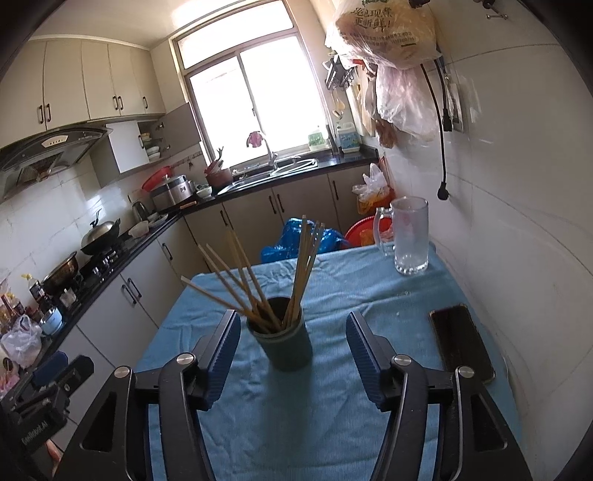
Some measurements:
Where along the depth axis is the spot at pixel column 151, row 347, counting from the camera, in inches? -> approximately 17.7 inches
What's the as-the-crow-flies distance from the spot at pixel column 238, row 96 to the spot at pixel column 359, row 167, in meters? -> approximately 1.317 meters
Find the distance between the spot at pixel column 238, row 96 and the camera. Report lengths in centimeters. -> approximately 164.9 centimeters
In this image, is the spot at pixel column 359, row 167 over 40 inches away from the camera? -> yes
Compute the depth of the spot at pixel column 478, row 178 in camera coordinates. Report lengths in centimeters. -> approximately 36.7 centimeters
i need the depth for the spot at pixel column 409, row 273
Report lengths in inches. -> approximately 17.8 inches
